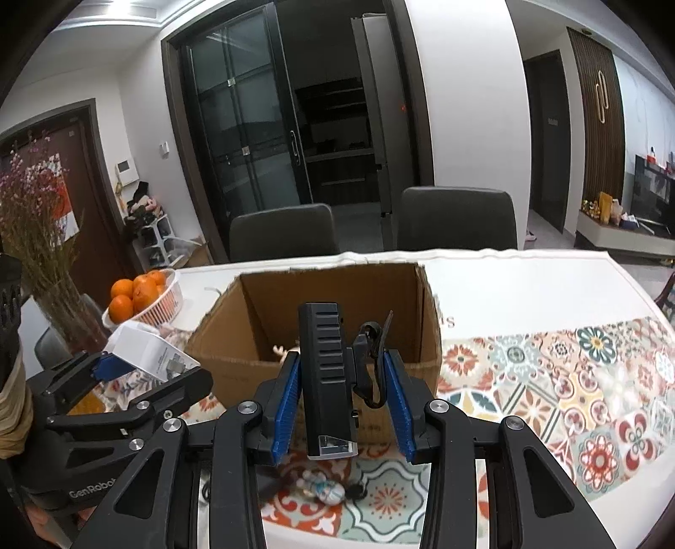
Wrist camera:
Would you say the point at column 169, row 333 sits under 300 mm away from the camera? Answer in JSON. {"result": false}
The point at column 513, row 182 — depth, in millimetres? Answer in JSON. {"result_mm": 1119}
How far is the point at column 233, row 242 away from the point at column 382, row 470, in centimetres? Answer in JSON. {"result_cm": 77.4}
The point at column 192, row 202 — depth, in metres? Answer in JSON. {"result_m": 1.542}
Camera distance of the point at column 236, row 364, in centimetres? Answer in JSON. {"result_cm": 19.7}
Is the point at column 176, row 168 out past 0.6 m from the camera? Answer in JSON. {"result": true}
